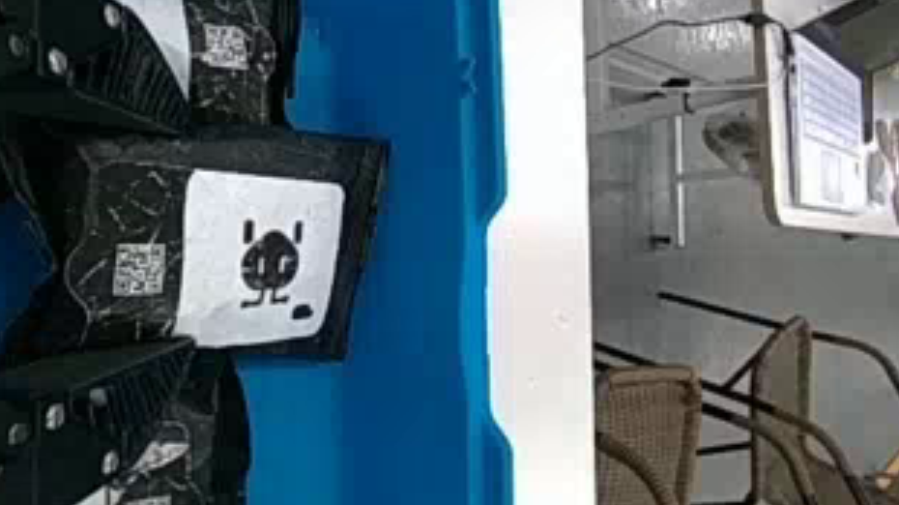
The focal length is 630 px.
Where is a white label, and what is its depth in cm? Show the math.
Pixel: (262, 222)
Opposite edges: (251, 344), (266, 179)
Size in the image = √((266 - 251)² + (344 - 179)²) = 166 px
Real size ≈ 5.4 cm
Distance from the camera = focal length × real size / size in the image = 630 × 5.4 / 166 = 20.5 cm
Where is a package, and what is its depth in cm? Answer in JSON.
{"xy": [207, 230], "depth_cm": 18.7}
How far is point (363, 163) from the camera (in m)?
0.232
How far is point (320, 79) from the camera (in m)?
0.268
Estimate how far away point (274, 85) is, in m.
0.222
